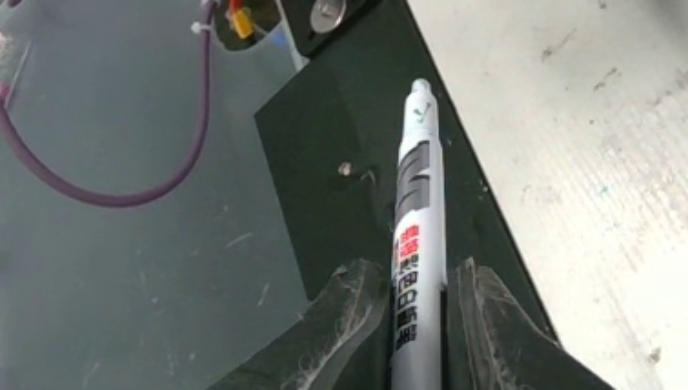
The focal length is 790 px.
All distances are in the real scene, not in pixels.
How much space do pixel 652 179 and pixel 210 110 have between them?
1.118 feet

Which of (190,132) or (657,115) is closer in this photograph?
(657,115)

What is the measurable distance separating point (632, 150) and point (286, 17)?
0.883ft

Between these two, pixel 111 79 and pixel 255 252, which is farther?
pixel 111 79

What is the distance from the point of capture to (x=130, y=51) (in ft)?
2.245

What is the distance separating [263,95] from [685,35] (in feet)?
0.952

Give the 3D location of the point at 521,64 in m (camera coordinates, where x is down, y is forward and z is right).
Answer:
(-0.067, 0.399, 0.092)

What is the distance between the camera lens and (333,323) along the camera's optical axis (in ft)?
0.350

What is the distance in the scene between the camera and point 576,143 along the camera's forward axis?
366mm

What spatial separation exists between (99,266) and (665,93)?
457mm

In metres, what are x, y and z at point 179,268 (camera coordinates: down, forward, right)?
(0.051, 0.564, -0.112)

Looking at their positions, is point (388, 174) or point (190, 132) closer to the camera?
point (388, 174)

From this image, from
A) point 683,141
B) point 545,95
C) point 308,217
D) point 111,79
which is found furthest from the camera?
point 111,79

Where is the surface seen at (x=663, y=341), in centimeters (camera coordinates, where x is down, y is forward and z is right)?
(6.1, 31.7, 13.3)

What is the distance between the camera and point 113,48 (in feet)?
2.316

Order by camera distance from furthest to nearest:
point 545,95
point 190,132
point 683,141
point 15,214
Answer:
1. point 15,214
2. point 190,132
3. point 545,95
4. point 683,141

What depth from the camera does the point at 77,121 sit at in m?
0.721

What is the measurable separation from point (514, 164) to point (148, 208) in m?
0.320

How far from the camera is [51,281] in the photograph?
0.684 m

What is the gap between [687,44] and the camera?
33.7 cm

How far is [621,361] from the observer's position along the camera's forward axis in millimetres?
328

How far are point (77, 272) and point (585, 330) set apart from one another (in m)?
0.448

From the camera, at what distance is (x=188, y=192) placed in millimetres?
577
